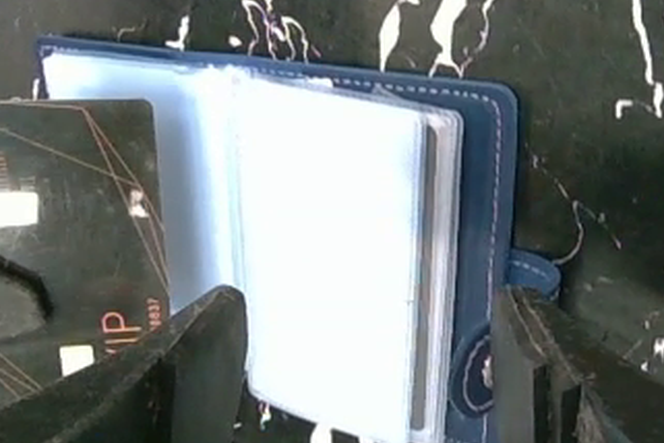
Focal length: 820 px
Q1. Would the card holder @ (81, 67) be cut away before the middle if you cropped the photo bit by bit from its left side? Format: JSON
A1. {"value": "yes"}

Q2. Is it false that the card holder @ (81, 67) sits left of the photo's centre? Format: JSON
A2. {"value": "no"}

